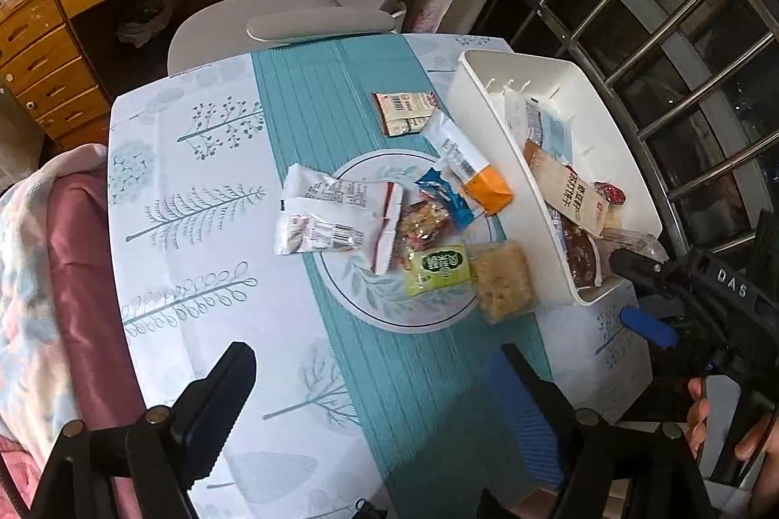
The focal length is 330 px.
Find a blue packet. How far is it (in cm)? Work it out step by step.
Pixel: (432, 185)
Endpoints: (423, 174), (470, 224)
Size in the image = √((470 − 423)² + (224 − 174)²) = 69 px
Actual size ≈ 7.6 cm
Distance from the camera = focal length × actual size ÷ size in the image = 330 × 7.6 ÷ 69 = 36.3 cm
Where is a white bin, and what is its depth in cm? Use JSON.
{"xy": [601, 154], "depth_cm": 40.8}
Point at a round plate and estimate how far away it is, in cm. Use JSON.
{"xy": [378, 300], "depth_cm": 32.7}
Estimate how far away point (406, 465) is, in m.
0.291
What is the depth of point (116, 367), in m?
0.428
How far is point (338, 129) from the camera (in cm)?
36.6
